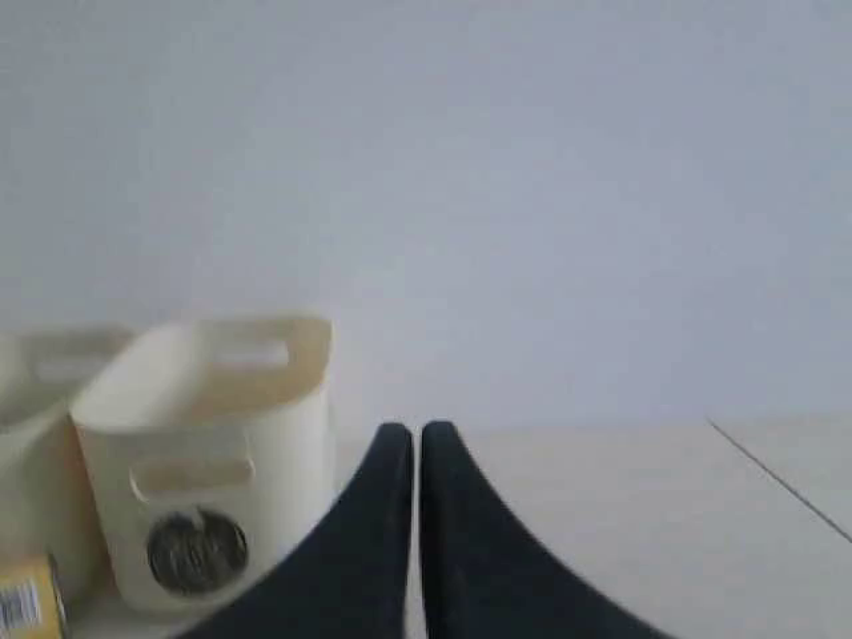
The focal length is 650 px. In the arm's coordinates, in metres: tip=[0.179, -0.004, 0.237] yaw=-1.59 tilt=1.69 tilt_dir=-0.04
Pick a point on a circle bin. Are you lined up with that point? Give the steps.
Circle bin: pixel (207, 453)
Going straight down, the gripper lands: below the picture
Offset right in the picture ≈ -0.149 m
Offset up in the picture ≈ 0.294 m
Picture right, in the arm's axes = (cos(yaw), sin(yaw)) = (cos(-1.59), sin(-1.59)) = (-0.019, -1.000)
Picture up, in the arm's axes = (-sin(yaw), cos(yaw)) = (1.000, -0.019)
Move = offset right × picture right + offset up × picture up = -0.149 × (-0.019, -1.000) + 0.294 × (1.000, -0.019) = (0.297, 0.143) m
Goal = tip + move = (0.179, -0.004) + (0.297, 0.143) = (0.476, 0.139) m
Distance to move = √(0.297² + 0.143²) = 0.330 m
Lined up (within 0.02 m)? 0.330 ≥ 0.02, so no
